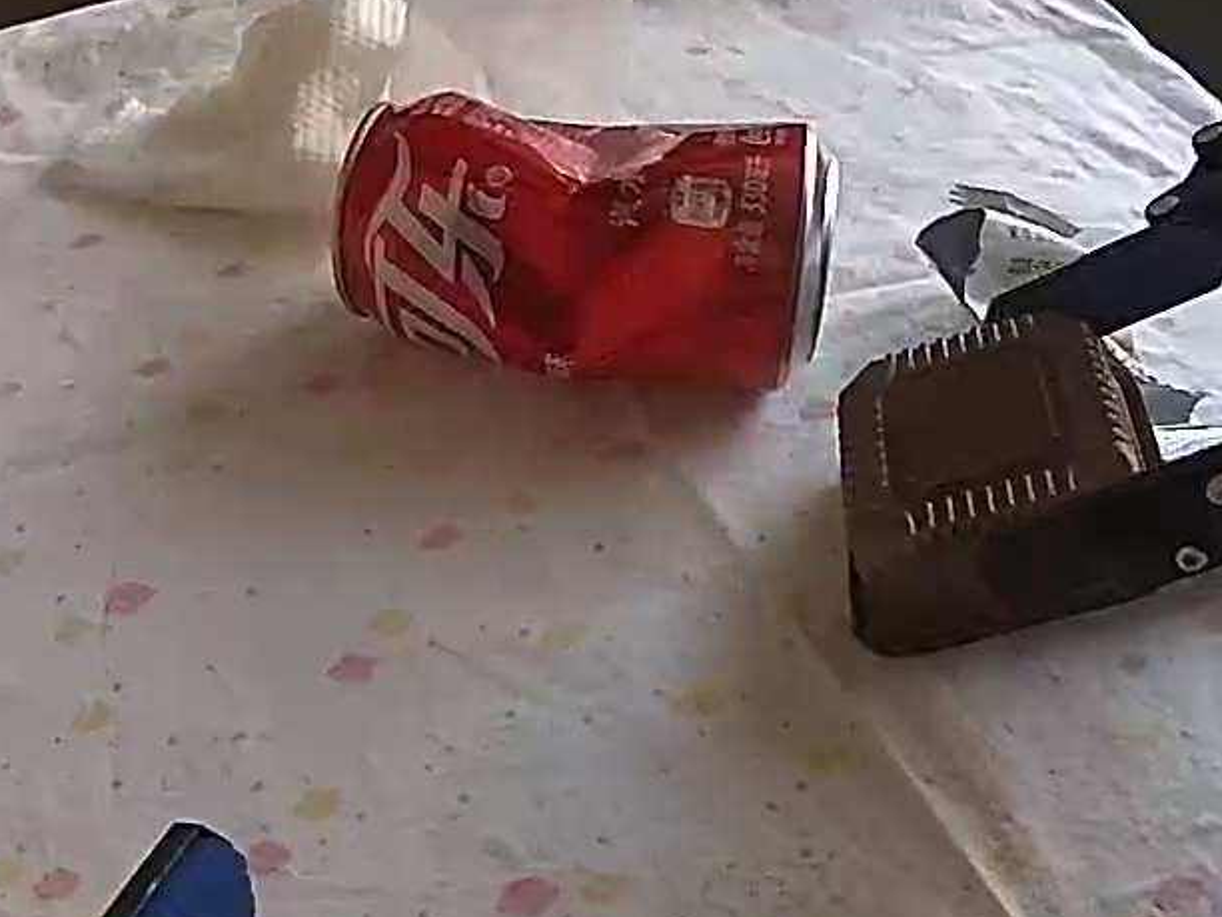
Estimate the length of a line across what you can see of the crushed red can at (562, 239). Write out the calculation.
True size ≈ 11.1 cm
Edges: (337, 220), (828, 262)
Apparent size = √((828 − 337)² + (262 − 220)²) = 493 px
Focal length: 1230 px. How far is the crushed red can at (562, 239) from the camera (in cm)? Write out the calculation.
Distance from the camera = focal length × true size / apparent size = 1230 × 11.1 / 493 = 27.7 cm
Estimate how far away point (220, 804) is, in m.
0.209
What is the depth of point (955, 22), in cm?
47.3
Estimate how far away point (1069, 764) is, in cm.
23.6
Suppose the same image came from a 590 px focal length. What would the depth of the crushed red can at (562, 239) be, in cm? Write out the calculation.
Distance from the camera = focal length × true size / apparent size = 590 × 11.1 / 493 = 13.3 cm
